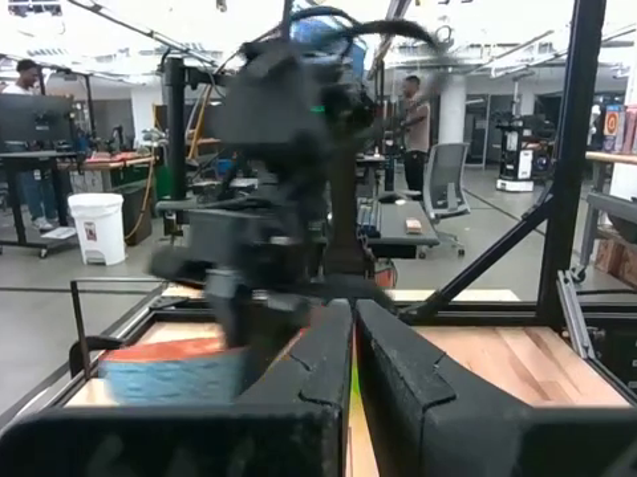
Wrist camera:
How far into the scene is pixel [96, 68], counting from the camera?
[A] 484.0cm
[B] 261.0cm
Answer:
[A]
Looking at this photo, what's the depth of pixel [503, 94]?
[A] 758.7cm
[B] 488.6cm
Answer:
[B]
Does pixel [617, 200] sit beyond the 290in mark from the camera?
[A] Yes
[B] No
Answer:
[B]
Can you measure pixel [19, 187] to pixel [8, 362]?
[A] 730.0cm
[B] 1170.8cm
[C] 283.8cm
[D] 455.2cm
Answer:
[C]
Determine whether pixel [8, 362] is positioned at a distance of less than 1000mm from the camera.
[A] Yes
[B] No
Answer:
[B]
